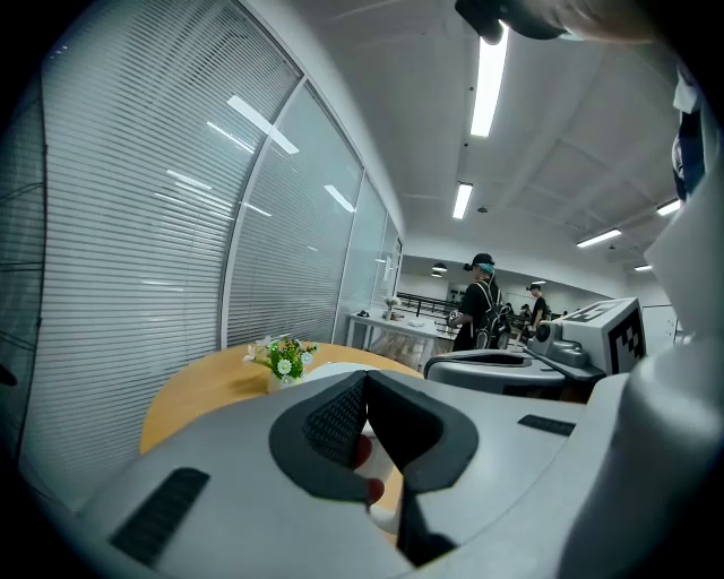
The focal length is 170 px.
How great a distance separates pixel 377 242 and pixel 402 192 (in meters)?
1.382

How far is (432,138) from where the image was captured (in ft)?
5.886

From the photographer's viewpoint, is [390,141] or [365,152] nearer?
[365,152]

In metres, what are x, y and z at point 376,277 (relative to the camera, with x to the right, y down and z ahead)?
(0.196, -0.165, 2.509)

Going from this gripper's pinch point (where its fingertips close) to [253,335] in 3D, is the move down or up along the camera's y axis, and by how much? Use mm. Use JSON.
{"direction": "down", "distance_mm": 200}

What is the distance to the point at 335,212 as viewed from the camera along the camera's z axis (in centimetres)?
128.0

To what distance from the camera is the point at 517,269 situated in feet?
10.443

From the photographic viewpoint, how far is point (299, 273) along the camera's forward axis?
1067 mm

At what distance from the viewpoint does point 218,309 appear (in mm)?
632

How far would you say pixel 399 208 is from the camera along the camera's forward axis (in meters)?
3.030

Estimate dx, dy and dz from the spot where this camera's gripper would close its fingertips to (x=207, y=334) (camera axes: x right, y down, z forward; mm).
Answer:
(-693, 148, 477)

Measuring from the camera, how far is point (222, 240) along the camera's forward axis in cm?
59.4

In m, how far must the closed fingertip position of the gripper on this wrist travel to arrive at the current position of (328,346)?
0.880

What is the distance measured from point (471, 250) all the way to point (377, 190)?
9.348 feet

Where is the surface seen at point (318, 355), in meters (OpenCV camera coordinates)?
(-0.216, 0.327, 0.785)

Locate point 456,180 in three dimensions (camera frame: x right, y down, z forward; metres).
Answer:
(1.735, -2.016, 2.624)

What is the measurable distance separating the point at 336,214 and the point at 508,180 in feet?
10.590

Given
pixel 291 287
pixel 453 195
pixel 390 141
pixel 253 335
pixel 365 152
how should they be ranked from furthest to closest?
pixel 453 195, pixel 390 141, pixel 365 152, pixel 291 287, pixel 253 335

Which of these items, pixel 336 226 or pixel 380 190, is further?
pixel 380 190

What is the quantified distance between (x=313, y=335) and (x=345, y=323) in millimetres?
539

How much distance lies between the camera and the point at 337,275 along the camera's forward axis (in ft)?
4.968

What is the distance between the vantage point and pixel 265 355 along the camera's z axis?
0.429m

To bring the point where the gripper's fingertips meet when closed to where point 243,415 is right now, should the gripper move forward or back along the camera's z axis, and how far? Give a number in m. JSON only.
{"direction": "back", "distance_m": 0.056}

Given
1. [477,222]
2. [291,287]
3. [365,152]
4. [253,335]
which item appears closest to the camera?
[253,335]

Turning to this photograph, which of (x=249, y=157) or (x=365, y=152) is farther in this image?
(x=365, y=152)

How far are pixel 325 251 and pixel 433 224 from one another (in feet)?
11.015

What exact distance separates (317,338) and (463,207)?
292.4cm
